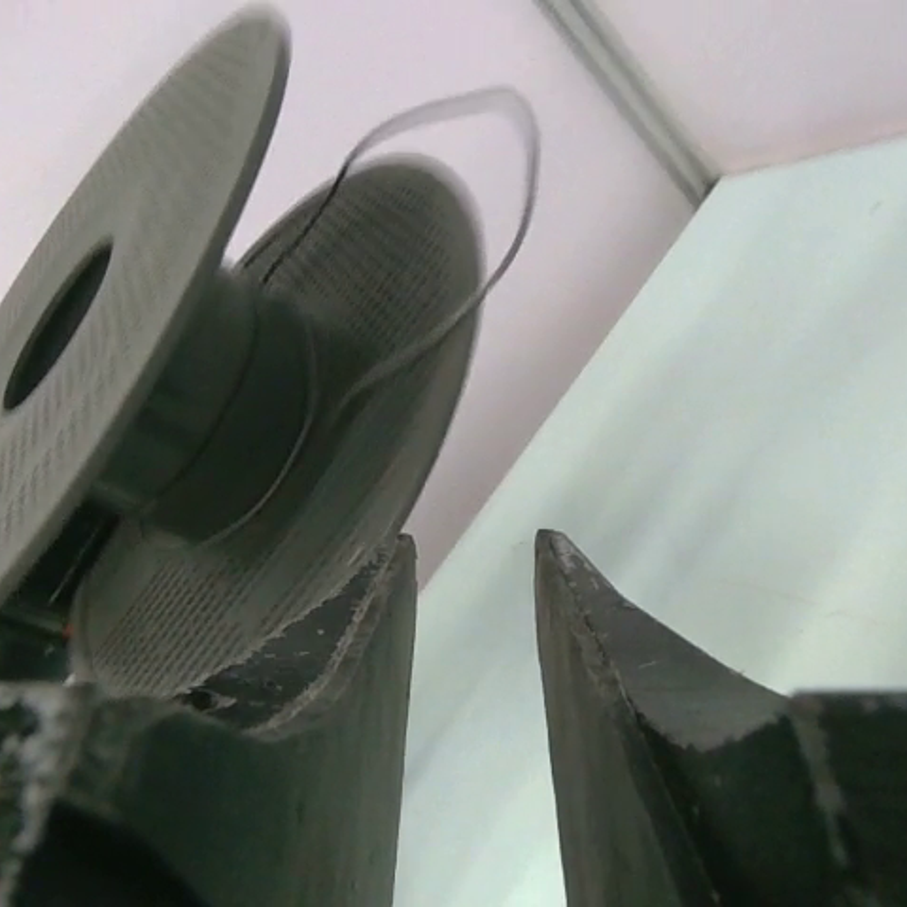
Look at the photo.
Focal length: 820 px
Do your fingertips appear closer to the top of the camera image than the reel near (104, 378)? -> No
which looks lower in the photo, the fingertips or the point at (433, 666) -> The point at (433, 666)
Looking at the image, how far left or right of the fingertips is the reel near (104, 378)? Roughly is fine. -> Left by 8 centimetres
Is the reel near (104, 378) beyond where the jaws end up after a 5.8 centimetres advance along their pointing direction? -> No
